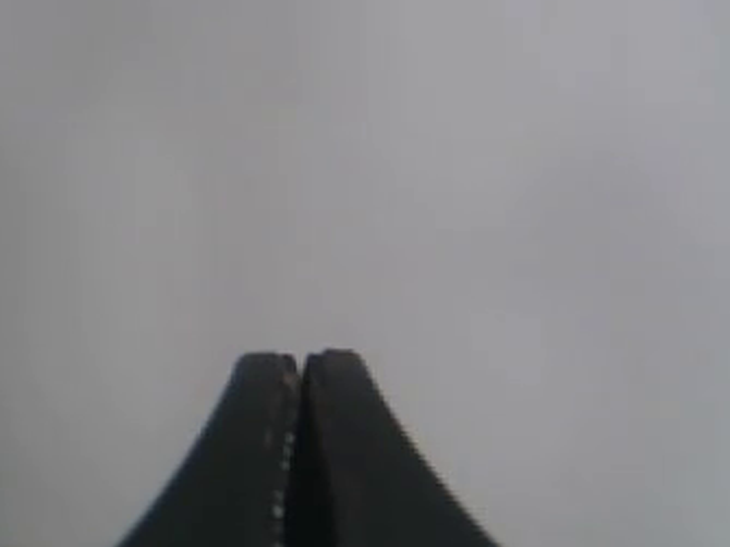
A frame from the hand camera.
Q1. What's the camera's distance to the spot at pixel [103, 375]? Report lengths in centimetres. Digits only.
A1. 77.0

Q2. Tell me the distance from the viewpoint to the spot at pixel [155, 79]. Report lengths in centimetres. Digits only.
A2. 68.2

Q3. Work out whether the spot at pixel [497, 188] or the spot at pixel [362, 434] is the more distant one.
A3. spot at pixel [497, 188]

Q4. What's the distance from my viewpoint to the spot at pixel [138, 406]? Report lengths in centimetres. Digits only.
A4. 76.5

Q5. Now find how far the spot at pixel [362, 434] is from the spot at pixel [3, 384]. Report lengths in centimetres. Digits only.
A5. 76.5

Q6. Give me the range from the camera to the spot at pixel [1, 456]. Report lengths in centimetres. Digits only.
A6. 83.2

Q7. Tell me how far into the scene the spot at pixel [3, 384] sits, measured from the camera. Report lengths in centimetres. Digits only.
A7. 81.0

